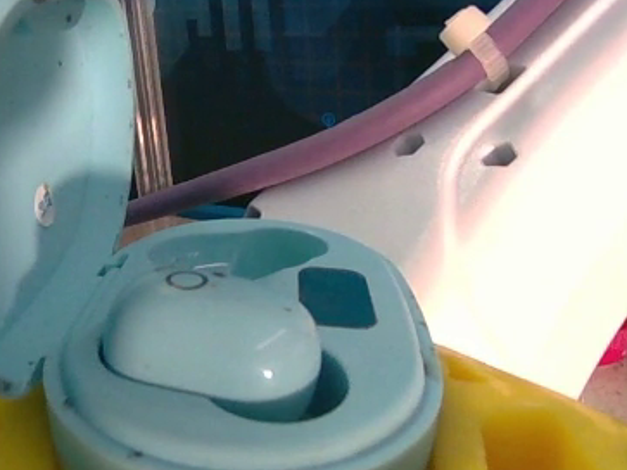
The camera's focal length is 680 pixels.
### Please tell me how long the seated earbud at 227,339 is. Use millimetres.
20

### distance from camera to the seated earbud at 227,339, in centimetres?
5.8

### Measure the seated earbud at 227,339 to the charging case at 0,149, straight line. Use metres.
0.032

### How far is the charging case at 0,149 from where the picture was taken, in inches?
2.8

